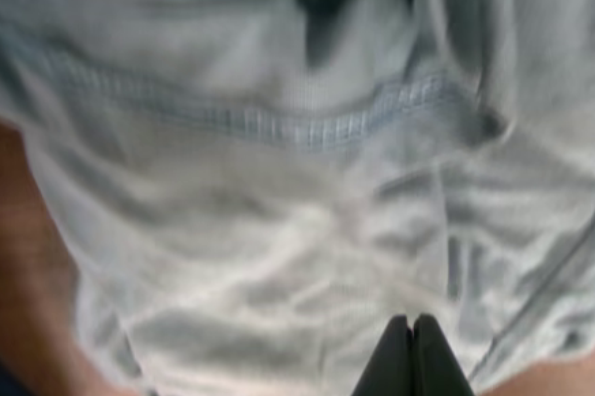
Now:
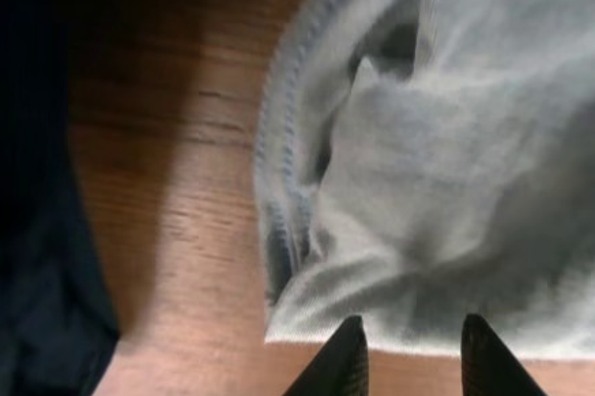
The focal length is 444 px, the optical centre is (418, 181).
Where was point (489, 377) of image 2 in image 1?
on the gripper
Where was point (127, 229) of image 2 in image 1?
[12, 339]
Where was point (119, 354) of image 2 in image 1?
out of view
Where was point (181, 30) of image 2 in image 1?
out of view
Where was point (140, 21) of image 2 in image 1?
out of view
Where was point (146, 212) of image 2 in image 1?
[18, 324]
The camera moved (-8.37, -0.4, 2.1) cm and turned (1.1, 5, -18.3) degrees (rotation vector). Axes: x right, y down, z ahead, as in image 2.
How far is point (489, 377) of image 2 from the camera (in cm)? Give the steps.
Same point in image 1: it moves with the camera, so can't triangulate
Depth by eye ≈ 6.6 cm
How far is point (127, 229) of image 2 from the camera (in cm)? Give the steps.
Same point in image 1: (12, 339)
Lens distortion: small
Without the rotation = (12, 339) rotated by (-1.1, -5, 18.3) degrees = (-102, 208)
Disparity in x = -102 − 127 = -229 px
Pixels from centre = -102 − 418 = -520 px
Depth = (focal length × move right − pixels from centre × move ahead) ÷ disparity = (444 × (-8.37) − (-520) × 2.1) ÷ (-229) = (-3716.28 − (-1092)) ÷ (-229) = -2624.28 ÷ (-229) = 11.5 cm
